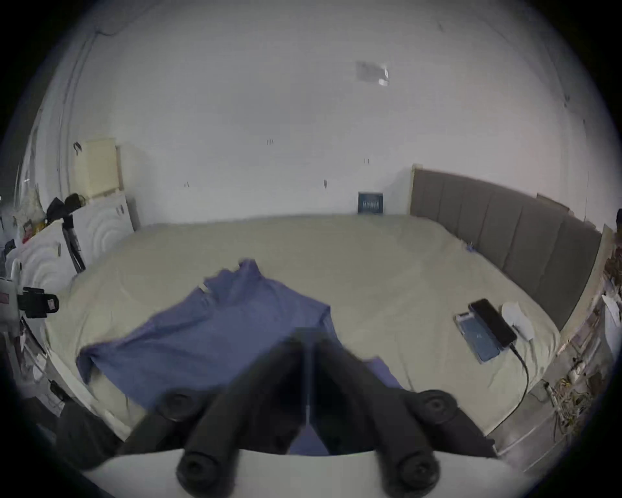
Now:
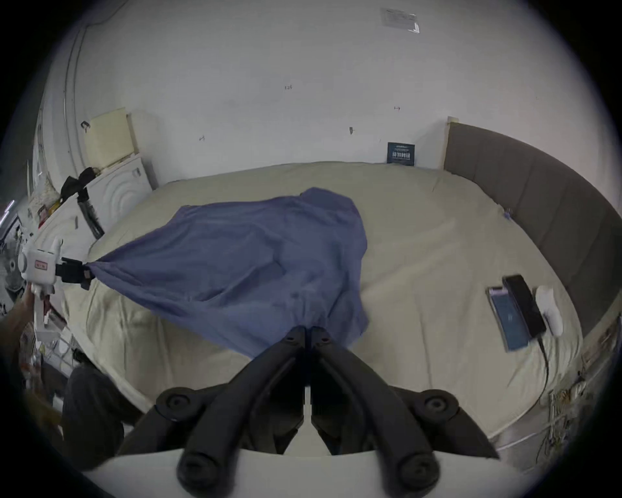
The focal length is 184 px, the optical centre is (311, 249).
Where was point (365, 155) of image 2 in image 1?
[338, 205]
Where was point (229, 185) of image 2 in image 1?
[211, 235]
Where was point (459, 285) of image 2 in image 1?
[429, 318]
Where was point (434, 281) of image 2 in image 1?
[406, 318]
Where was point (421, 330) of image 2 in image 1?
[400, 359]
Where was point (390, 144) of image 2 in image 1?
[360, 194]
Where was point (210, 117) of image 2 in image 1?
[194, 164]
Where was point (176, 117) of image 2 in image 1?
[161, 158]
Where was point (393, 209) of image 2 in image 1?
[366, 258]
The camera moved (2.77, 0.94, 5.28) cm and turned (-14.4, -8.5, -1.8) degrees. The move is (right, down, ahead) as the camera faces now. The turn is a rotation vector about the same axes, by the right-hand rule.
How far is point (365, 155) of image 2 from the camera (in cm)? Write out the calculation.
In image 1: (338, 205)
Lens distortion: too large to triangulate
Estimated depth: about 97.8 cm
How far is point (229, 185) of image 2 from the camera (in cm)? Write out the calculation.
In image 1: (211, 235)
Lens distortion: too large to triangulate
Estimated depth: about 78.2 cm
